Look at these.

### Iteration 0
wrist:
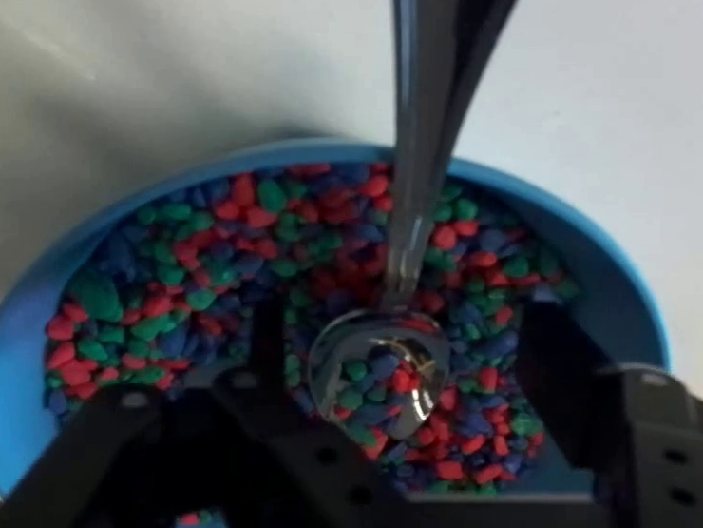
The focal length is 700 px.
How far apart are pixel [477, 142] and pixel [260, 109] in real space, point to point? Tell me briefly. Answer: distance from pixel [477, 142] to pixel [260, 109] is roughly 63 millimeters
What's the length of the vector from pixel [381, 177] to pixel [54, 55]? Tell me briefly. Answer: Between pixel [381, 177] and pixel [54, 55], the distance is 92 millimeters.
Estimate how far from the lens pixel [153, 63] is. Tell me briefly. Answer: Looking through the camera, pixel [153, 63] is about 180 millimeters away.

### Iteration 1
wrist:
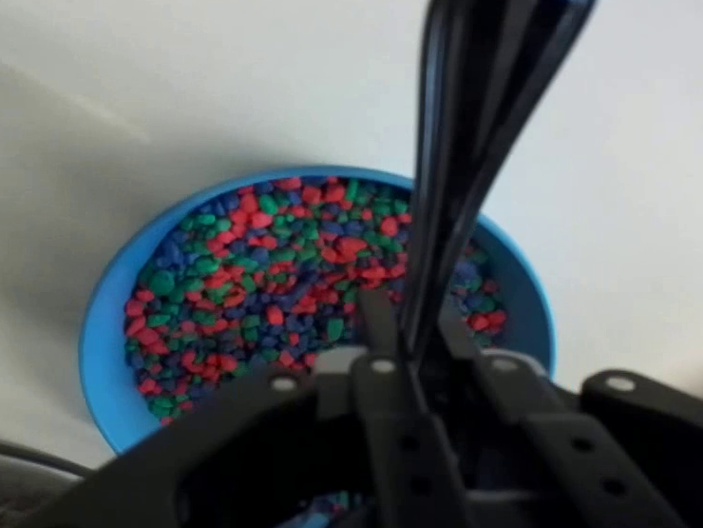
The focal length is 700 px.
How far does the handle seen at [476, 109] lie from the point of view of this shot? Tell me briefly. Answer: Along the camera's viewing axis, the handle seen at [476, 109] is 115 millimeters out.
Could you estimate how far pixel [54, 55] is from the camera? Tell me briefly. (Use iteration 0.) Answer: Along the camera's viewing axis, pixel [54, 55] is 175 millimeters out.
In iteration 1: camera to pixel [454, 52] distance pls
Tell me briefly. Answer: In camera coordinates, pixel [454, 52] has a depth of 108 millimeters.
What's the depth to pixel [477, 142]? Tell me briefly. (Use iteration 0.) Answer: The estimated depth of pixel [477, 142] from the camera is 207 millimeters.
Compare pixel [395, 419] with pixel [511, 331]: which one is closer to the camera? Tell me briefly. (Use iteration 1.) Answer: Out of pixel [395, 419] and pixel [511, 331], closest to the camera is pixel [395, 419].
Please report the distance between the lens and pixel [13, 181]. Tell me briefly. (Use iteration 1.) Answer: The camera is separated from pixel [13, 181] by 273 millimeters.
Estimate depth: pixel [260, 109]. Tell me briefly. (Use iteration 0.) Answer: Looking through the camera, pixel [260, 109] is about 191 millimeters away.
